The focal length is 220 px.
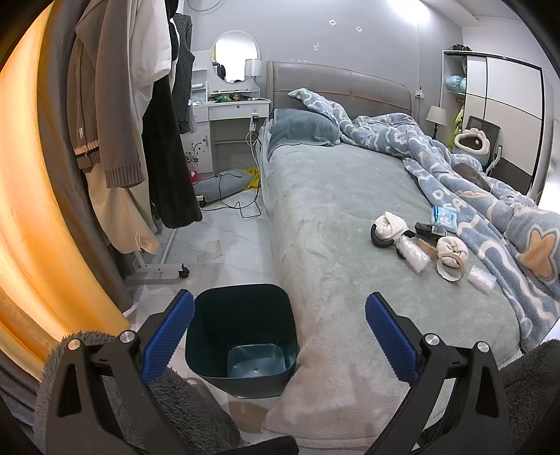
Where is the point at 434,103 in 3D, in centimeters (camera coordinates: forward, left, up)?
(171.2, -187.6, 154.5)

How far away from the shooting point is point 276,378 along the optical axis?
324 mm

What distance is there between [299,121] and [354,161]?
19.29 inches

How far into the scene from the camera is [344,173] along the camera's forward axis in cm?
67.9

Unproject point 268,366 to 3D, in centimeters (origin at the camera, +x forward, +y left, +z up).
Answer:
(55.2, 3.1, -40.1)

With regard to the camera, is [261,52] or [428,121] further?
[428,121]

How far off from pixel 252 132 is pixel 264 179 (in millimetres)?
599

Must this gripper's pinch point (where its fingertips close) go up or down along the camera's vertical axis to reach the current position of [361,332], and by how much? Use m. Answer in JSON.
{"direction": "down", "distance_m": 0.089}

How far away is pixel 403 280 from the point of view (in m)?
0.28

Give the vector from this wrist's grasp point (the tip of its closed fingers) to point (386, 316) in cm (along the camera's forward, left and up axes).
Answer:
(-4.7, -4.9, -0.4)

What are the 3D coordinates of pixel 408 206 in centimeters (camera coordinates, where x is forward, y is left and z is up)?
(50.2, -35.2, 6.9)

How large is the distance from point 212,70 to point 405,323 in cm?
209.0

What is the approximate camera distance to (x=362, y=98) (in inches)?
62.72

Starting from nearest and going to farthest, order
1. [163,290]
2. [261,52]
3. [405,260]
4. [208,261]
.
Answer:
[405,260], [163,290], [208,261], [261,52]

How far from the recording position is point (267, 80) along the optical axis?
1489mm

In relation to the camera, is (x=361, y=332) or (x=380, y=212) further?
(x=380, y=212)

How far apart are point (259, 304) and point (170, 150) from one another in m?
0.51

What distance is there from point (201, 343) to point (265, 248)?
647 mm

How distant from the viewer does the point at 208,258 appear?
969 millimetres

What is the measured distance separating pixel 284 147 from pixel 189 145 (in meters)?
0.95

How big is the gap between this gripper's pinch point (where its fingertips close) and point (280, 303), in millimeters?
383

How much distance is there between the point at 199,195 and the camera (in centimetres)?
135.8

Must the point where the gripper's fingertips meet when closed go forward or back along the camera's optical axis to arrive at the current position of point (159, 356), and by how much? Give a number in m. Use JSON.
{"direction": "back", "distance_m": 0.067}

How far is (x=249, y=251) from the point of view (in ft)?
3.35

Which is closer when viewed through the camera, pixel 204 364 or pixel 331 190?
pixel 204 364

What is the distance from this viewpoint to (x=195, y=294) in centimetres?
78.8

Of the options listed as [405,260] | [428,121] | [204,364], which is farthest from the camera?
[428,121]
